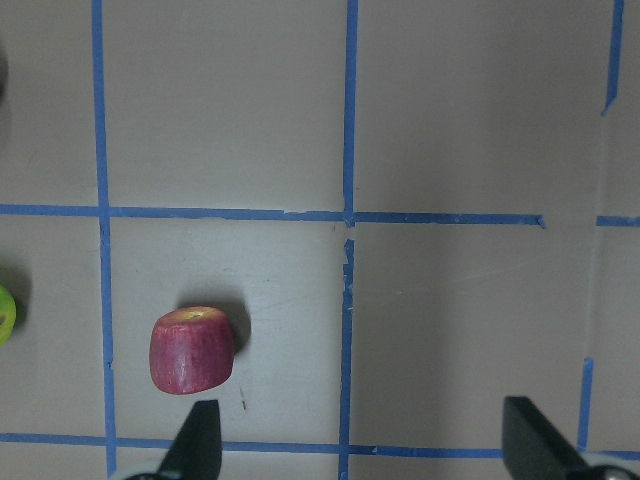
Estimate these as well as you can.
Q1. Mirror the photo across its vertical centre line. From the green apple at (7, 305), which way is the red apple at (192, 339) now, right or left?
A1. Left.

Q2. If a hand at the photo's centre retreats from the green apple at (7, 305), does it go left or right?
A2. Right.

